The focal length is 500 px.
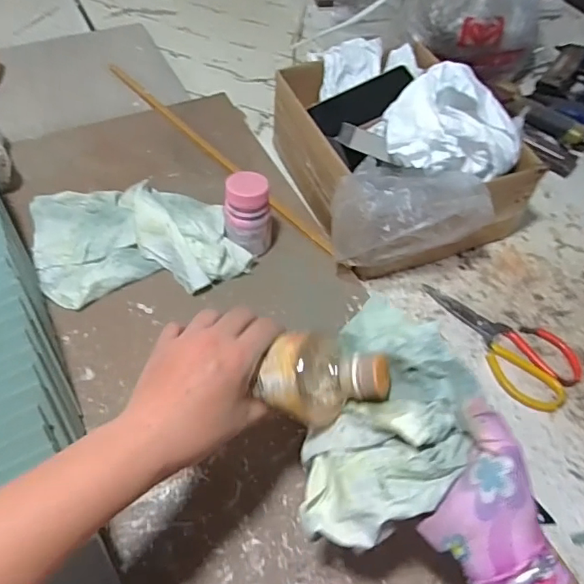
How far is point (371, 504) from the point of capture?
335 mm

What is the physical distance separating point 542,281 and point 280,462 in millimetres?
431

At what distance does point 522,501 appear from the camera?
327 millimetres

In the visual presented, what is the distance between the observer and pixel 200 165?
761 mm

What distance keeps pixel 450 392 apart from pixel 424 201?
0.253m

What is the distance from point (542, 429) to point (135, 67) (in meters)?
0.865

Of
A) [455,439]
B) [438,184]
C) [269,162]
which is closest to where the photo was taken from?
[455,439]

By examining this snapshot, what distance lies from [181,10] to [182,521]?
3.283ft

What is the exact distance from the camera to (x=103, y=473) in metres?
0.266

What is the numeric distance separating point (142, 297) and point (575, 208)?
63.5 cm

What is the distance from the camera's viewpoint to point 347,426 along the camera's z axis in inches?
14.50

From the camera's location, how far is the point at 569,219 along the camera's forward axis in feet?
2.442

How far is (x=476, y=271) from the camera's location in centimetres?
67.8

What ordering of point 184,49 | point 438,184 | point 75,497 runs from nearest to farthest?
point 75,497 → point 438,184 → point 184,49

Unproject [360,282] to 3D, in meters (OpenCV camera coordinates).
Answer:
(0.087, -0.013, 0.643)

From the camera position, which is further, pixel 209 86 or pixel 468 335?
pixel 209 86

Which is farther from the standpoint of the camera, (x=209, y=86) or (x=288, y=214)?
(x=209, y=86)

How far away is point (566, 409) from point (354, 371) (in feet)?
1.125

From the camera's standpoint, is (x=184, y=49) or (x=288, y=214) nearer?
(x=288, y=214)

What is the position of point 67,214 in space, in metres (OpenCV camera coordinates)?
(-0.285, -0.098, 0.641)

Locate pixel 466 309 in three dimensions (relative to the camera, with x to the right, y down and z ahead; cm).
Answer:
(21.9, 2.2, 63.2)

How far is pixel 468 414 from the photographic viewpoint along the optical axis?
1.137 feet

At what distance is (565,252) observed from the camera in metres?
0.713
